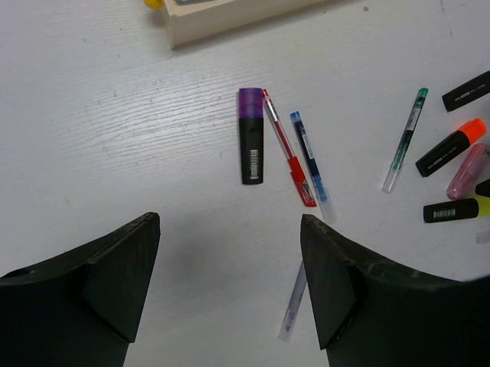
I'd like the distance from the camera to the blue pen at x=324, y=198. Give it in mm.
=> The depth is 362 mm.
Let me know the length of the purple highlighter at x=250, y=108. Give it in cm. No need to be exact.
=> That's around 10 cm.
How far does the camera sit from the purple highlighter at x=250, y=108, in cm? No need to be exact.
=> Somewhere near 32 cm.
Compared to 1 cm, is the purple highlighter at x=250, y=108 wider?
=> yes
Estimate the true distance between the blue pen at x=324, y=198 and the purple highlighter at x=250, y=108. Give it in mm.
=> Close to 138 mm.
